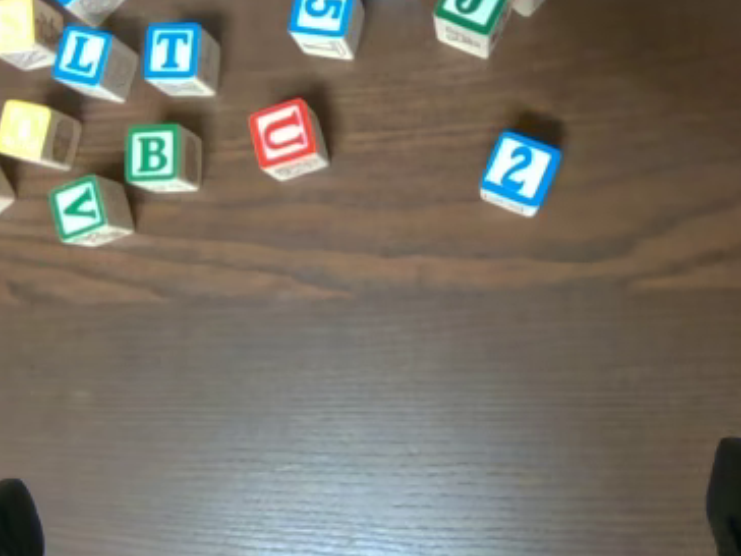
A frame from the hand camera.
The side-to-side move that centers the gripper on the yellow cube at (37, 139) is 0.173 m to the left.
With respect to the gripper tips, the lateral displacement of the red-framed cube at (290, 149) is 0.032 m to the left.
